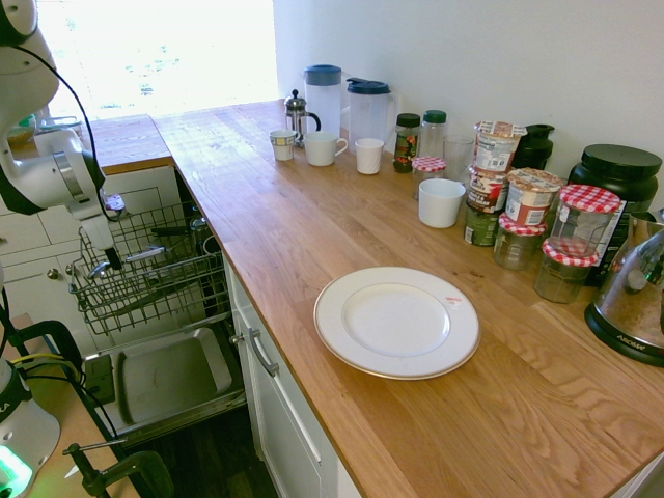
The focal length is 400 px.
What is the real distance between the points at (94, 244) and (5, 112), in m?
0.328
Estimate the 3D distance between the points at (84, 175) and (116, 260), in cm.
28.4
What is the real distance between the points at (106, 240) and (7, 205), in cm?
18.8
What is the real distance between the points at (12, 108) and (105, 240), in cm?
33.4
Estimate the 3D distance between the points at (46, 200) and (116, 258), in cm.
26.3
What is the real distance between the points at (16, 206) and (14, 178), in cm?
5.6
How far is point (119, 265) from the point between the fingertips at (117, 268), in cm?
1.9
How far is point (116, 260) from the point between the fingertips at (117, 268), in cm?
3.1
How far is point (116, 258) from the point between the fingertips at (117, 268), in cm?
3.8
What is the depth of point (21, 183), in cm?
74.4
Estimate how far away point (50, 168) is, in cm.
77.8
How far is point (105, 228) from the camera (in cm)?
89.2
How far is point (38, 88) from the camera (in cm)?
62.7
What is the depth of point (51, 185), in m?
0.772
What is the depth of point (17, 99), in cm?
62.2
